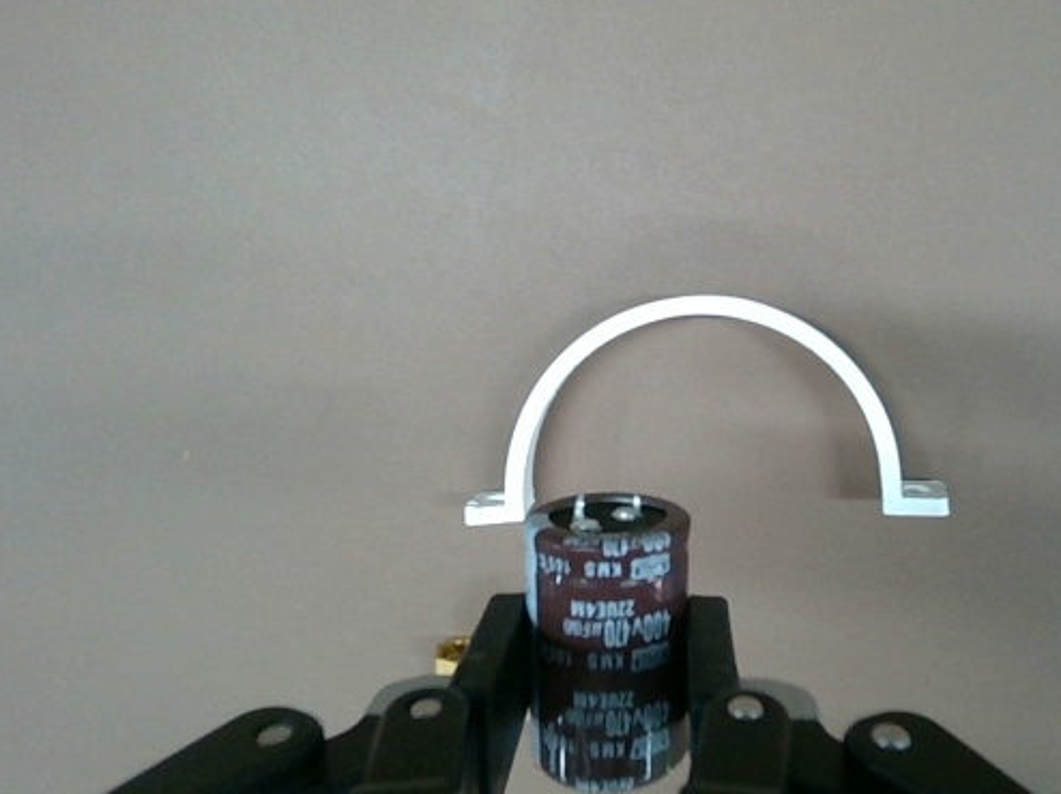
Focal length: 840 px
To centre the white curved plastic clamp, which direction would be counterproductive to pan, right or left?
left
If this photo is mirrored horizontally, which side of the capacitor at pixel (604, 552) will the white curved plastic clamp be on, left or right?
left
